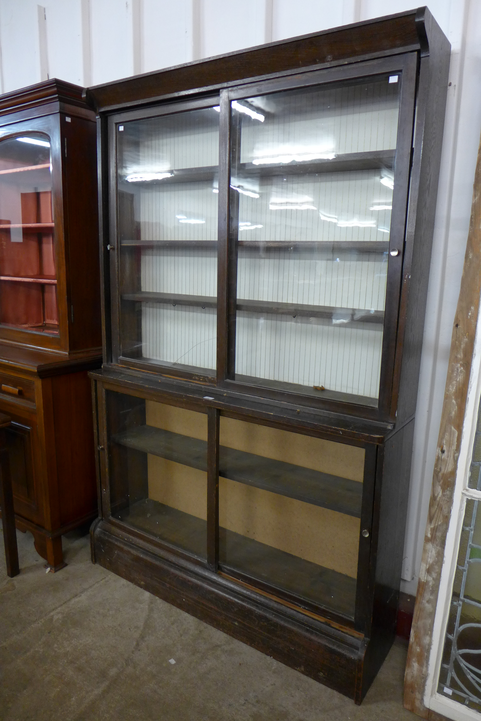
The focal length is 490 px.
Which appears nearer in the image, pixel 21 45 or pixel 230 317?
pixel 230 317

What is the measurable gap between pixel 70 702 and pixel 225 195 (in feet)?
5.77

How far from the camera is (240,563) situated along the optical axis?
1.90m

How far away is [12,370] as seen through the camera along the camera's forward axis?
2176 millimetres

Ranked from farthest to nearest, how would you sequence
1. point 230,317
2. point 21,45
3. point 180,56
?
point 21,45, point 180,56, point 230,317

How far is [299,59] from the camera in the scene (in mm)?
1459

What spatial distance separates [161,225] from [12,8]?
1.82 m

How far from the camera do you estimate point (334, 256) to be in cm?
166

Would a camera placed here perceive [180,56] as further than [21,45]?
No

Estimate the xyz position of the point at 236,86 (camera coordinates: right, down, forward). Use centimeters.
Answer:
(-1, -91, 162)

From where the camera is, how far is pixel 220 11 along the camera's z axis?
6.58 feet

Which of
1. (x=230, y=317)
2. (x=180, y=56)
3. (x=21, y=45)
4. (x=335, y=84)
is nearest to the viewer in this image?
(x=335, y=84)

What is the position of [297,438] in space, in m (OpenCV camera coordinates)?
(0.20, 0.28, 1.73)

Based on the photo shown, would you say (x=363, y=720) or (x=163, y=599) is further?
(x=163, y=599)

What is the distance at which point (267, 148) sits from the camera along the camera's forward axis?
1728 mm

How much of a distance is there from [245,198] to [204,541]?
4.49 ft

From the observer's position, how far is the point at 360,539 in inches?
60.6

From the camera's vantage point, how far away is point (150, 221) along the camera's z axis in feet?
6.93

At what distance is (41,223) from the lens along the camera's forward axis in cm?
237

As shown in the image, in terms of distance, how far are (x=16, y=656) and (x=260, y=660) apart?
88cm

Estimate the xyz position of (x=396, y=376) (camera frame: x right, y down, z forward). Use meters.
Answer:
(0.47, 0.05, 1.45)

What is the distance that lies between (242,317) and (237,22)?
122cm

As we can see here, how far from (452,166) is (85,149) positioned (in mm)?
1532
